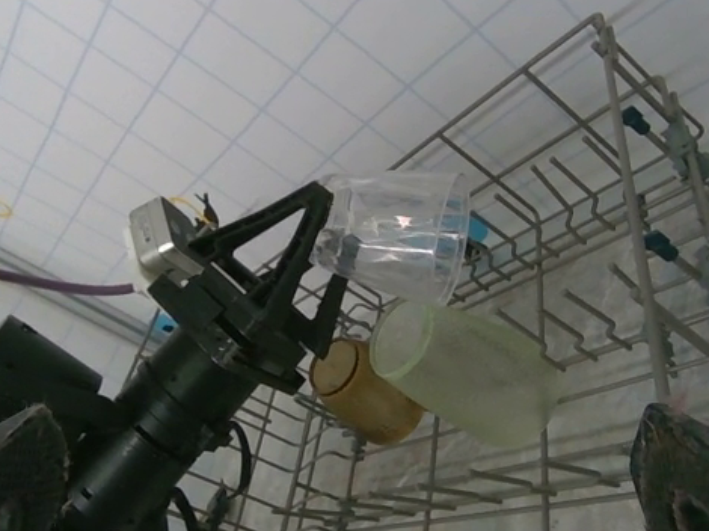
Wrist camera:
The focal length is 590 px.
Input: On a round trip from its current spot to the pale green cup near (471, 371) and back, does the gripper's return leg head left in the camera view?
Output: Yes.
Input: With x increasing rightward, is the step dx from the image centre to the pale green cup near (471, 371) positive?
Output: Yes.
